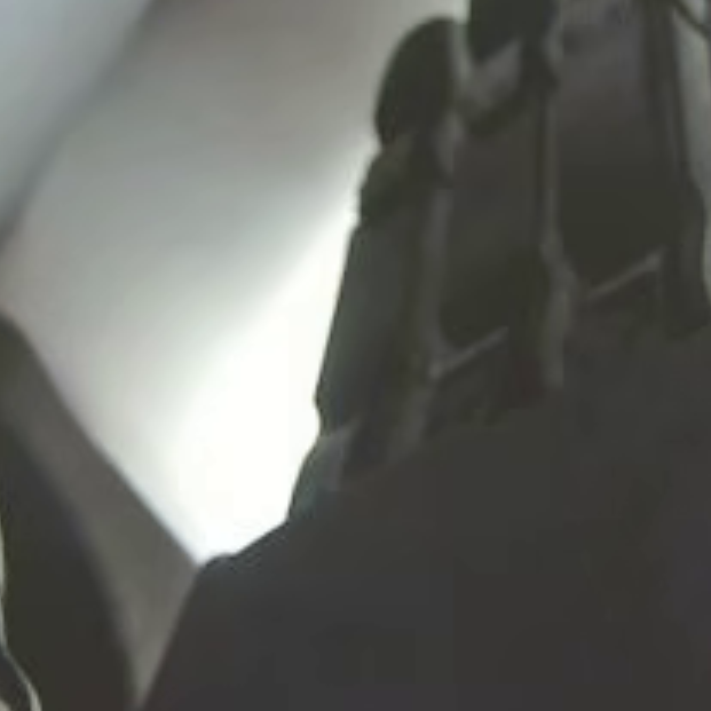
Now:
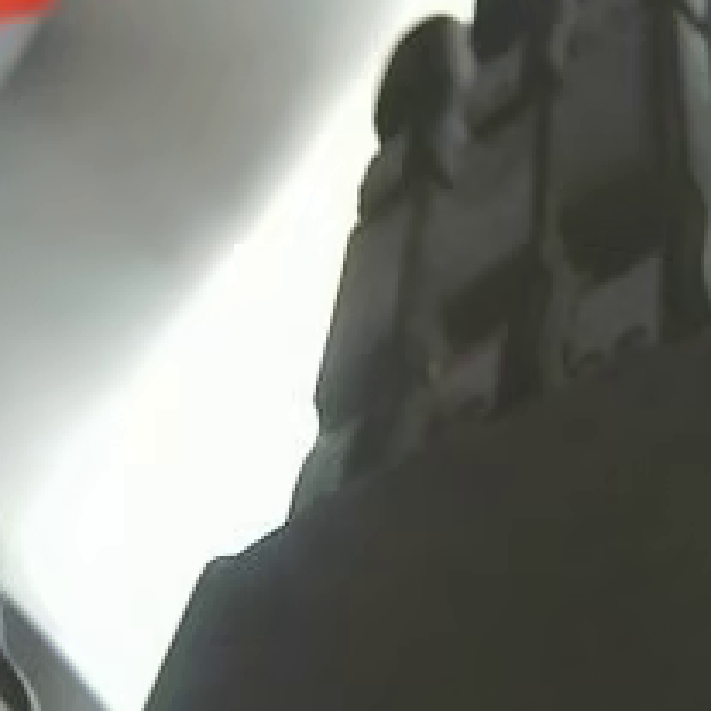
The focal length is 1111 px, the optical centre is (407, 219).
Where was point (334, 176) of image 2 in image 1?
hidden
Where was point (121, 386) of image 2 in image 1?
[264, 301]
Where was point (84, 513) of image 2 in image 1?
[225, 427]
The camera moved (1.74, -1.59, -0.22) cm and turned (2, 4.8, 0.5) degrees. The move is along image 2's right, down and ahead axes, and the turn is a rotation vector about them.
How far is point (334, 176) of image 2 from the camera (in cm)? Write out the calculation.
Match in image 1: hidden, so can't triangulate
Depth by eye ≈ 36.7 cm
